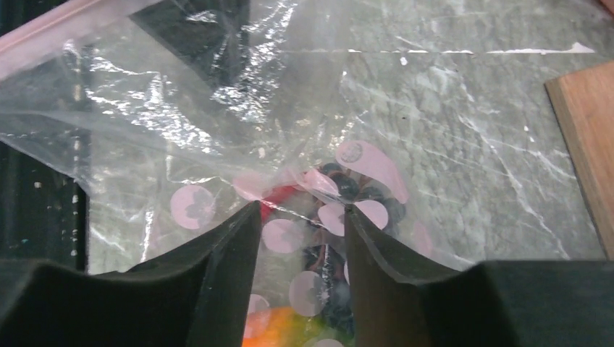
Input: At what distance from the camera does the point at (463, 233) appear?
Output: Approximately 25.9 cm
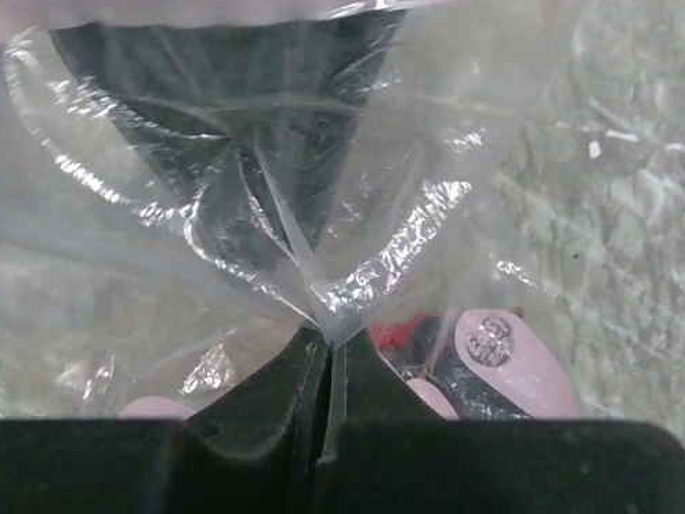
Input: At what distance from the camera does the point at (57, 217) appear?
Output: Approximately 23.7 cm
